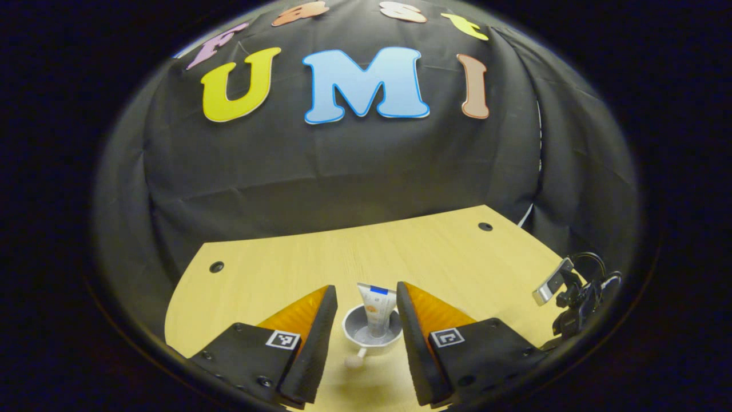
How far would I have to move to get from the spot at pixel 433,317 to the spot at pixel 470,153 in a straight line? Measure in centimetres. No need to be exact. Number only. -> 70
Distance of the spot at pixel 433,317 from the lens? Measure in centimetres. No need to be exact. Number only. -> 9
please estimate depth for the spot at pixel 405,92
Measure in centimetres. No need to be exact. Number only. -> 47
Which one is deeper in the image, the spot at pixel 444,181 or the spot at pixel 370,126? -> spot at pixel 444,181
What distance is the spot at pixel 464,138 from the camera at? Measure in centimetres. No need to be exact. Number only. -> 56
Tell me how far into the scene the spot at pixel 470,153 sits, measured from the camera. Measure in centimetres. No need to be exact. Number only. -> 59
